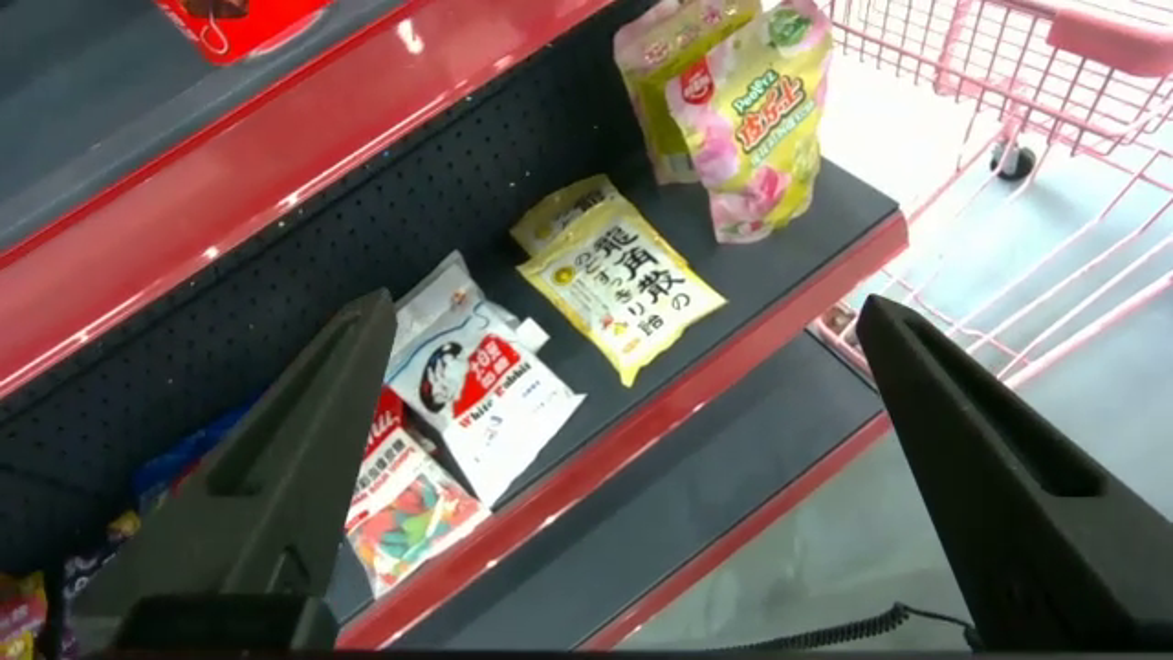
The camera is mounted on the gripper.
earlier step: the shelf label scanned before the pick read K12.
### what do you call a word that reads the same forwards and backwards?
a palindrome

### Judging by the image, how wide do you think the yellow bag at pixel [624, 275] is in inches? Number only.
5.1

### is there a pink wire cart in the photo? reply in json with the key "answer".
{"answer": "yes"}

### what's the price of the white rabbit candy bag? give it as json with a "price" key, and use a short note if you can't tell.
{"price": "can't tell from the photo"}

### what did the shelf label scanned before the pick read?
the shelf label read K12.

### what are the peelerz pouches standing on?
the dark shelf with red edging

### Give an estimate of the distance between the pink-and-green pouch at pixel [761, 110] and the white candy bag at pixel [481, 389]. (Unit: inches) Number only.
14.4

